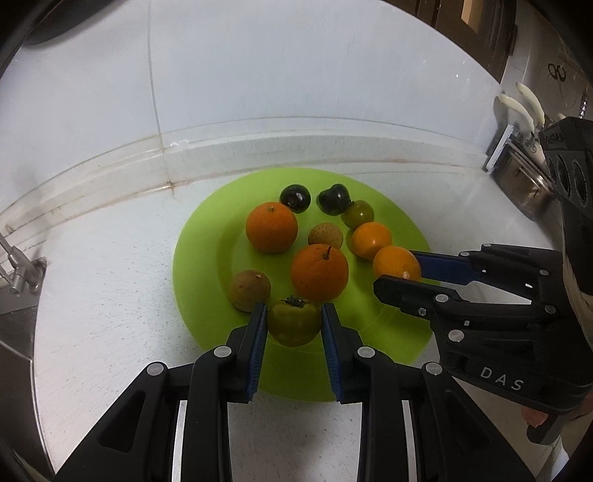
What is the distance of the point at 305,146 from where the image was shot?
0.863 ft

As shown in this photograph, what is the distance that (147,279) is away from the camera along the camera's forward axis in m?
0.16

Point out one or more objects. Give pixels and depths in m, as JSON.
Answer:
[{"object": "white speckled counter", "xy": [104, 297], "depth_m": 0.143}, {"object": "yellow-green persimmon", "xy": [294, 321], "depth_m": 0.107}, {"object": "orange", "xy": [395, 263], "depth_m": 0.139}, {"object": "green plate", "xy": [200, 241], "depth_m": 0.169}]

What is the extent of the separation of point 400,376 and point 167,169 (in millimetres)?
274

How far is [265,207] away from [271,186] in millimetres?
61

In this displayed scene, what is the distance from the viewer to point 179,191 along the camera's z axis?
23.0 centimetres

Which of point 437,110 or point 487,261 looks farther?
point 437,110

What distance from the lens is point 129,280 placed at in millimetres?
158

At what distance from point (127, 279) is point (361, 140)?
0.32m

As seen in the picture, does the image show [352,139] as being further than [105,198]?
Yes

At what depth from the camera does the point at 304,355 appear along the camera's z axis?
13.2cm

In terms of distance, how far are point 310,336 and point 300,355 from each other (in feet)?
0.10

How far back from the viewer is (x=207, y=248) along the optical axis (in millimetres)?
168

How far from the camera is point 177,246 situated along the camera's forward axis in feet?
0.53

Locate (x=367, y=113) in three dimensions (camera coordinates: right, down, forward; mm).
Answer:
(101, -191, 262)

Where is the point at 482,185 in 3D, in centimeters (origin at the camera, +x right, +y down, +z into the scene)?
(42.9, -15.0, 37.0)

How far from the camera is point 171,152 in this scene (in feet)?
0.68

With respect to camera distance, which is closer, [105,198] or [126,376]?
[126,376]
